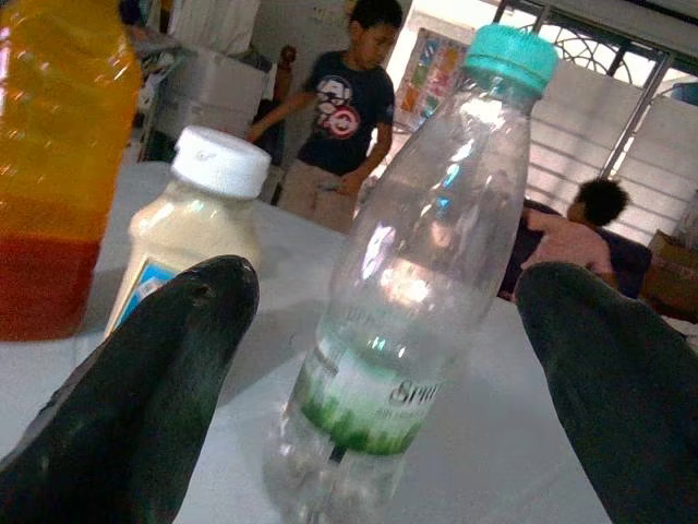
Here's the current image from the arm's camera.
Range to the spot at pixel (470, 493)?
24.7 cm
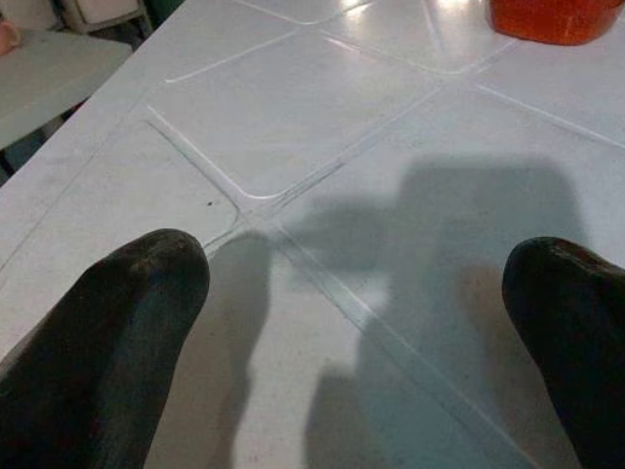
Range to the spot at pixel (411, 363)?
10.8 cm
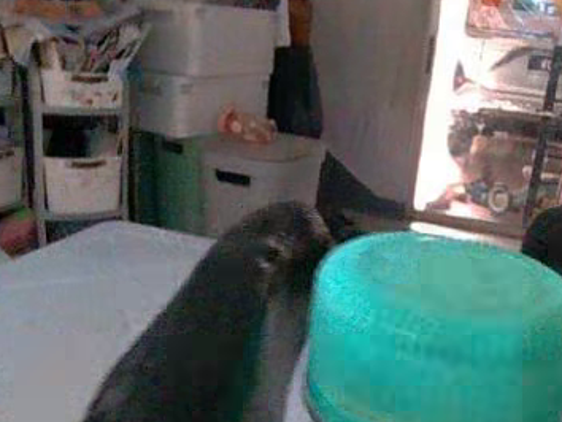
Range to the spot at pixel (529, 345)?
6.3 cm
